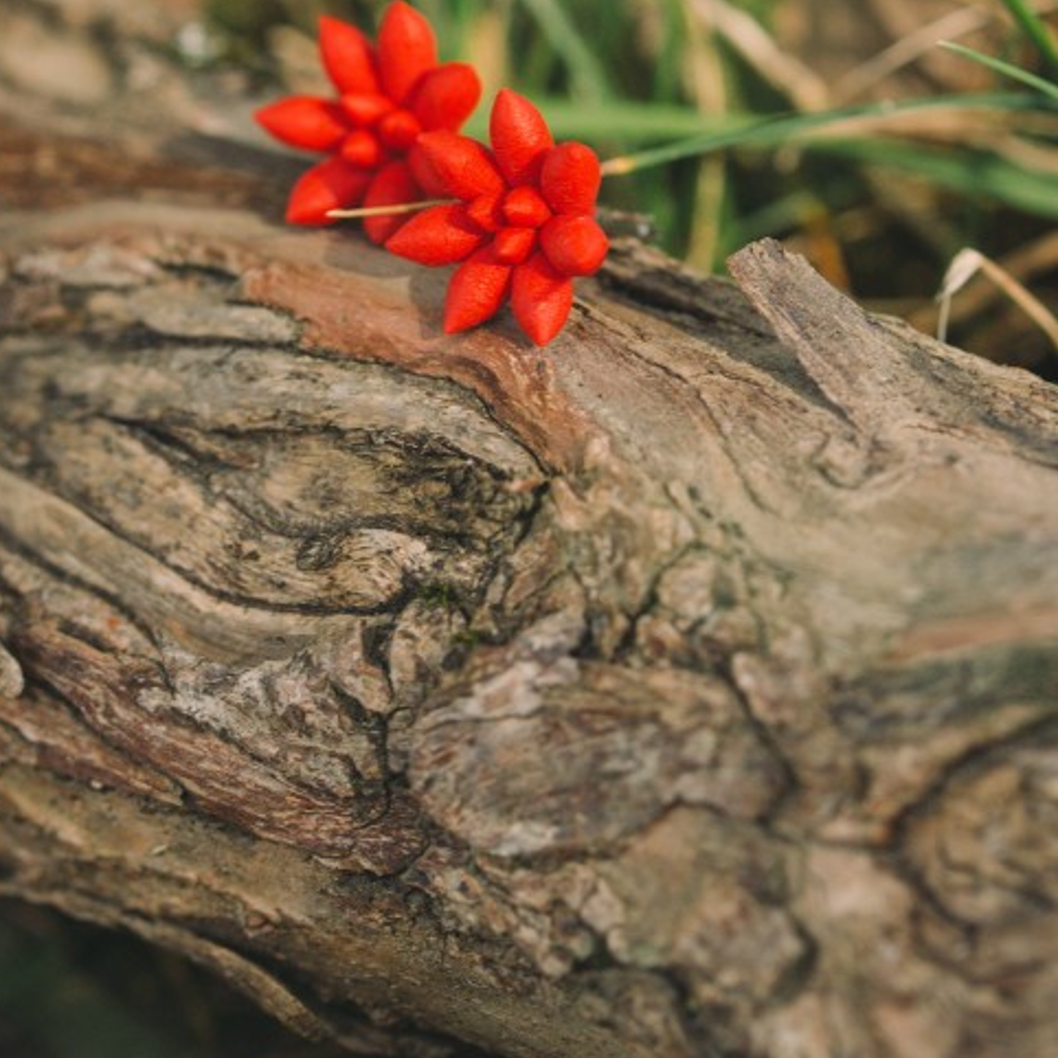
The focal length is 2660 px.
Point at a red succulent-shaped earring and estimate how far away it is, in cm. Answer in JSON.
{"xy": [508, 220], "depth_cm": 21.7}
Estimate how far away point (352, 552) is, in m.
0.214
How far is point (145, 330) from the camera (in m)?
0.235
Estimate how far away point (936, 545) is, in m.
0.199
